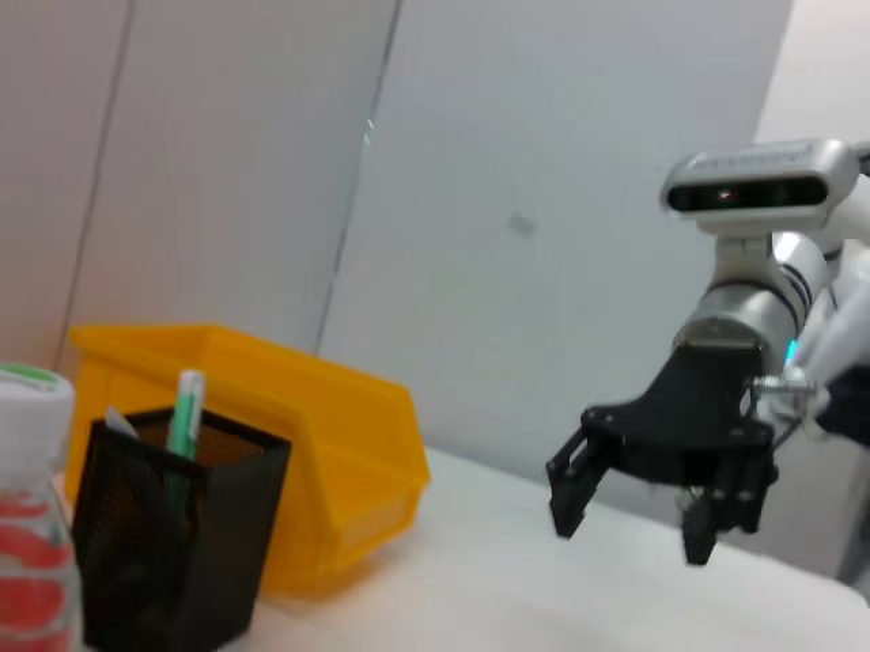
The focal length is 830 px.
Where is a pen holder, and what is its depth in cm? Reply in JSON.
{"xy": [170, 542], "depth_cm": 38.2}
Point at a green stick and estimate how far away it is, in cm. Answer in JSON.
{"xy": [185, 421], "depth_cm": 44.3}
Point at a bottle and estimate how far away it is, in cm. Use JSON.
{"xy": [34, 531], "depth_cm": 21.0}
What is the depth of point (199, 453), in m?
0.46
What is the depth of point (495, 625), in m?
0.53
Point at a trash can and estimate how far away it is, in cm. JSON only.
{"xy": [313, 462], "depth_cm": 46.2}
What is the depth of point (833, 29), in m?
1.99
